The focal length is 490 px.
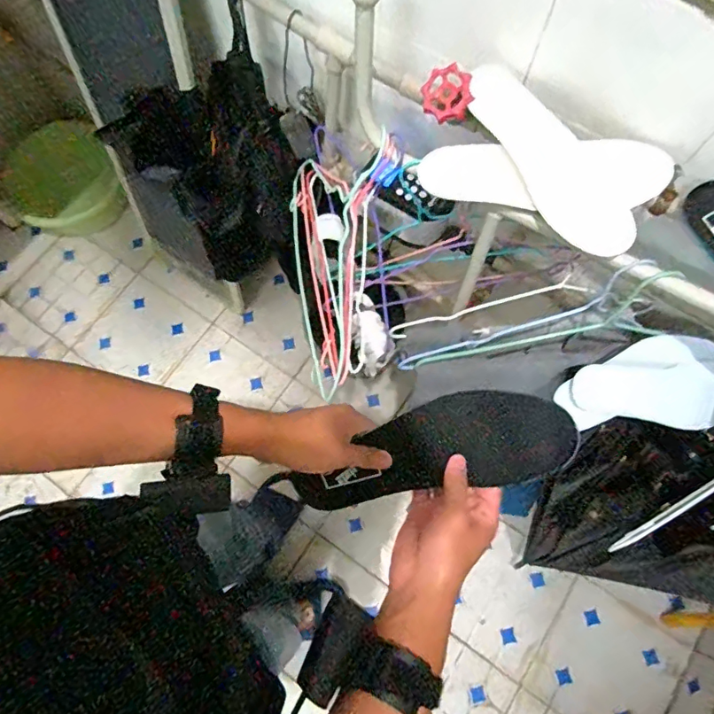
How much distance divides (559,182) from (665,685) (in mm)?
1203

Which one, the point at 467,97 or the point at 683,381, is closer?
the point at 467,97

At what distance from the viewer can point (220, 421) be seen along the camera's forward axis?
0.40 metres

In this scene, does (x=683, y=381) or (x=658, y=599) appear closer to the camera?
(x=683, y=381)

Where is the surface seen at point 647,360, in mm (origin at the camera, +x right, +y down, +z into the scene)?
(364, 4, 618)

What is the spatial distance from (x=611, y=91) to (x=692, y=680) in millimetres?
1248

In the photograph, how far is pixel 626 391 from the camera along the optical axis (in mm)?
605

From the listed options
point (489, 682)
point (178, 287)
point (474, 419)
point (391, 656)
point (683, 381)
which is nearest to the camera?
point (391, 656)

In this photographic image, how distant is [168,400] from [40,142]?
1349 millimetres

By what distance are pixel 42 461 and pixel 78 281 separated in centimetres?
129.6

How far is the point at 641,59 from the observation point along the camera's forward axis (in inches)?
18.46

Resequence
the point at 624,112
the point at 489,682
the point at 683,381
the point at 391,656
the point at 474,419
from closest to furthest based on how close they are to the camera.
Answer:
the point at 391,656 → the point at 474,419 → the point at 624,112 → the point at 683,381 → the point at 489,682

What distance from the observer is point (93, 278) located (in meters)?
1.47

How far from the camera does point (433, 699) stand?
36.0cm

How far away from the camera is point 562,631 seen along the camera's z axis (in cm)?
117.0

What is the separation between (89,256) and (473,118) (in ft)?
4.40

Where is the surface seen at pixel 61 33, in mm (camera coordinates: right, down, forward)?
(-547, -599, 911)

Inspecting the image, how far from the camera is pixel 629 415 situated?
59.5 centimetres

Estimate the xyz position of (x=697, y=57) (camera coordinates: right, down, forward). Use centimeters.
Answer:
(30.4, -26.8, 43.9)

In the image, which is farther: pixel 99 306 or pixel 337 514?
pixel 99 306

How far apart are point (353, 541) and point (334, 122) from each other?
3.151 feet

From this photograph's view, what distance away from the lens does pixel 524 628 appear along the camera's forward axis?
3.863 feet

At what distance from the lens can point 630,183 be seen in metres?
0.53
